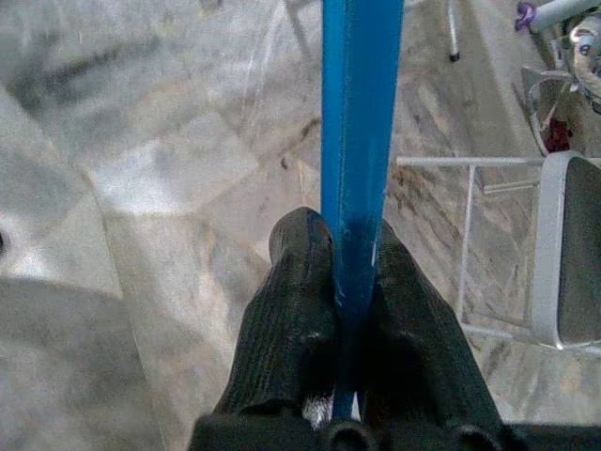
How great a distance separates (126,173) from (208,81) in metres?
0.242

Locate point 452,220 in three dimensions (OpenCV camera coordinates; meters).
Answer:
(0.460, -0.005, 1.151)

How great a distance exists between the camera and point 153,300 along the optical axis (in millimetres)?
692

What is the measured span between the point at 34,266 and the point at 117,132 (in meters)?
0.253

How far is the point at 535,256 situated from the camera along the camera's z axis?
27.64 inches

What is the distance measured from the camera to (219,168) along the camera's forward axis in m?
0.758

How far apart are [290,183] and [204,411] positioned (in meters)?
0.496

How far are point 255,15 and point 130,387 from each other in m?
0.766

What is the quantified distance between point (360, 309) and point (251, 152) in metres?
0.755

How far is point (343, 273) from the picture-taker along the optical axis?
0.197 ft

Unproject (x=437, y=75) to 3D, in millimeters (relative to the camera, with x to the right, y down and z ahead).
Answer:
(396, -423, 1097)

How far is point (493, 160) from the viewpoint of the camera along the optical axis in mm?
881

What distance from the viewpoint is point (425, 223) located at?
1.084m

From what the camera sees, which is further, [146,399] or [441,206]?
[441,206]

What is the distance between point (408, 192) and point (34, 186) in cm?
84.4

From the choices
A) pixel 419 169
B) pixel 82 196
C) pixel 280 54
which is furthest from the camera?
pixel 419 169

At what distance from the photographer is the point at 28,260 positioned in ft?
1.940

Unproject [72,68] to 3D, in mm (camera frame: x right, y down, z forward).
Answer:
(-372, -252, 621)

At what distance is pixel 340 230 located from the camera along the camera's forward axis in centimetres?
5.8

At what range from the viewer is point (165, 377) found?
705mm

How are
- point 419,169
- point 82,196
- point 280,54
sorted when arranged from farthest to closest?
point 419,169 → point 280,54 → point 82,196

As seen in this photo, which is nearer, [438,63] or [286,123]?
[286,123]

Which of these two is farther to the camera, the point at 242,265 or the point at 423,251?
the point at 423,251
